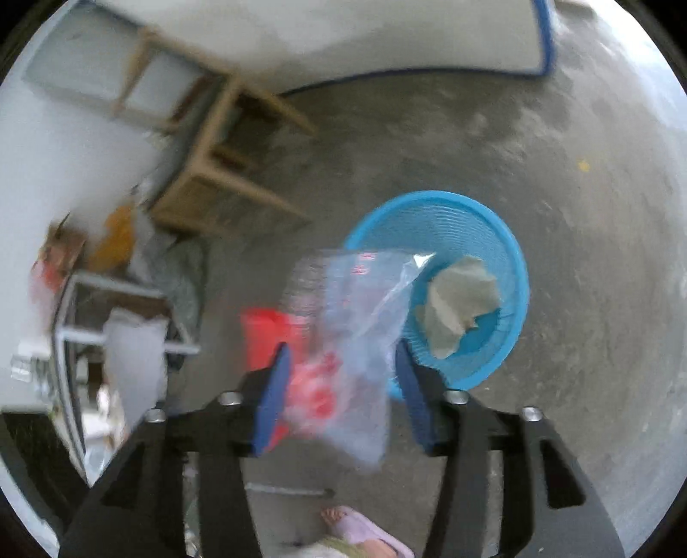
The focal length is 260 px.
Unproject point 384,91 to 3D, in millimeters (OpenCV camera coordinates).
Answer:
(140, -613, 676)

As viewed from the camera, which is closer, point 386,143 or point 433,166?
point 433,166

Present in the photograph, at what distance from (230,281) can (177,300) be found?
1.135 ft

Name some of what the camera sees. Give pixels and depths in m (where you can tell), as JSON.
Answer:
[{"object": "crumpled grey paper", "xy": [462, 304]}, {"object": "basket", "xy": [493, 223], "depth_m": 0.247}]

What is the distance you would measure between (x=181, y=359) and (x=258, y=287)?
31.68 inches

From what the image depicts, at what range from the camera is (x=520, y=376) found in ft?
1.200

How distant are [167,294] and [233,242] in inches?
17.62

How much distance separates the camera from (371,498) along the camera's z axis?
476 mm

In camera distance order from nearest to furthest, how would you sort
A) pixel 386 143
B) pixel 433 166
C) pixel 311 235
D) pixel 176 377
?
pixel 433 166 < pixel 386 143 < pixel 311 235 < pixel 176 377

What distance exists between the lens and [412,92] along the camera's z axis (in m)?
0.608

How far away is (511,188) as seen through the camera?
424 mm

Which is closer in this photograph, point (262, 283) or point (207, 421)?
point (207, 421)

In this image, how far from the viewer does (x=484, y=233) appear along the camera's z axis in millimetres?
270

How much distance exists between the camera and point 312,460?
60.0 centimetres

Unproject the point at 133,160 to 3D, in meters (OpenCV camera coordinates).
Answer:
(-1.562, -0.922, 1.368)

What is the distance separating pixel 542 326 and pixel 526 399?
0.438 feet

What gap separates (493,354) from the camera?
23.3 centimetres

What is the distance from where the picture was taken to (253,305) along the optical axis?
850mm
